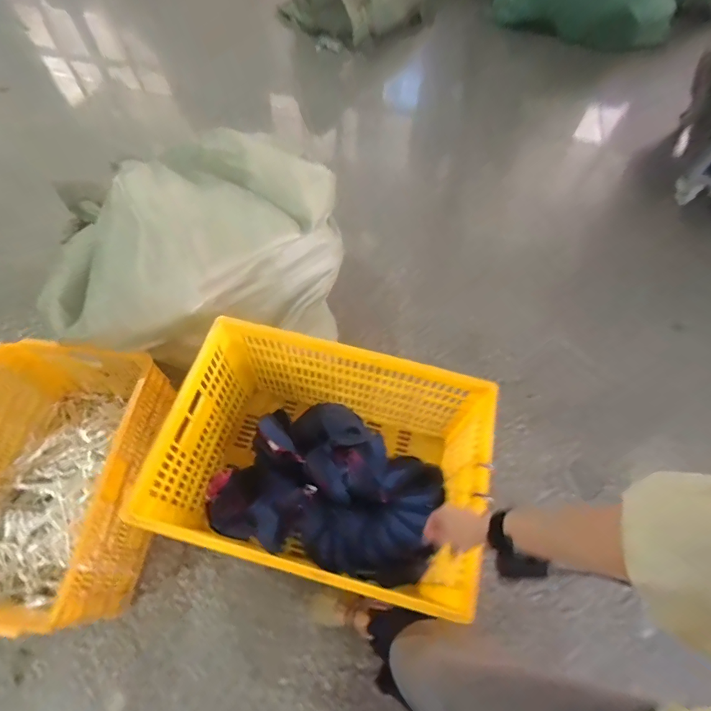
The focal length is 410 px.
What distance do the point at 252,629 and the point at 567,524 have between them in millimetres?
896

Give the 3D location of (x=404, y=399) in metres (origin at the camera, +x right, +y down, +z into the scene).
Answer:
(0.132, 0.120, 1.112)

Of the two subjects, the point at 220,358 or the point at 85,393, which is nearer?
the point at 220,358

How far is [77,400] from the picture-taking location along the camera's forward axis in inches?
49.92

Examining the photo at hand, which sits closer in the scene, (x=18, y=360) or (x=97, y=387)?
(x=18, y=360)

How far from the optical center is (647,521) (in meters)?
0.357

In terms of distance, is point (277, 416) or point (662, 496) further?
point (277, 416)

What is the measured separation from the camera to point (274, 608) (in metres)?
1.066

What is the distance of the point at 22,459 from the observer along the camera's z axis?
1.125m

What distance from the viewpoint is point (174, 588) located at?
3.509 ft

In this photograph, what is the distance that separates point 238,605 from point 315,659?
0.767 ft

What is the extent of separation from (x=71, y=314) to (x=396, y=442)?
0.923 m

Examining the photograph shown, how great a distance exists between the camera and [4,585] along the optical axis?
3.159 feet

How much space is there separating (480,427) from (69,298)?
3.256 ft

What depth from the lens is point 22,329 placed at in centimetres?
142.4

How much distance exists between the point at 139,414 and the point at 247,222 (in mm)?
555

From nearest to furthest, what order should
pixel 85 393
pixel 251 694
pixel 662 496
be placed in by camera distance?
pixel 662 496 < pixel 251 694 < pixel 85 393

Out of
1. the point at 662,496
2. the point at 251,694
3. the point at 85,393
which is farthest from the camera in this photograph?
the point at 85,393

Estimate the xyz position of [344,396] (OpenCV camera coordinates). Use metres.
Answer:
(-0.033, 0.117, 1.183)

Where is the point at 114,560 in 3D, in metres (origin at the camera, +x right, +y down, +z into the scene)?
(-0.577, 0.492, 0.986)

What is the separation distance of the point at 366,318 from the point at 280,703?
43.19 inches

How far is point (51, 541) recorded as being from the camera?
0.952 meters

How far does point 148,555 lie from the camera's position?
1.100 metres
